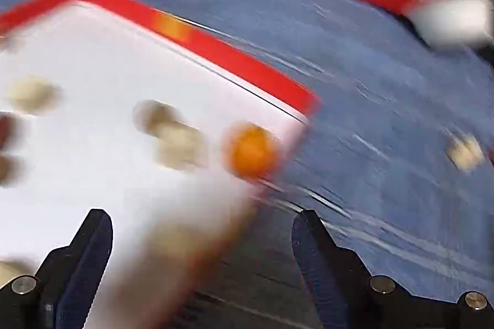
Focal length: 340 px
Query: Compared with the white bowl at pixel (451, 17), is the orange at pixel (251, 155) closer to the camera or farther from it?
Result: closer
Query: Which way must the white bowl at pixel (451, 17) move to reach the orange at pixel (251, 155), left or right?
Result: left
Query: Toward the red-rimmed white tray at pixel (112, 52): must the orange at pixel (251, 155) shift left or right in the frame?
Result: left
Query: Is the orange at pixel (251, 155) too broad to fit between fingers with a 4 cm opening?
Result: no
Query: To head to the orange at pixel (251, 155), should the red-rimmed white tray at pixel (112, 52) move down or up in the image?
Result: down
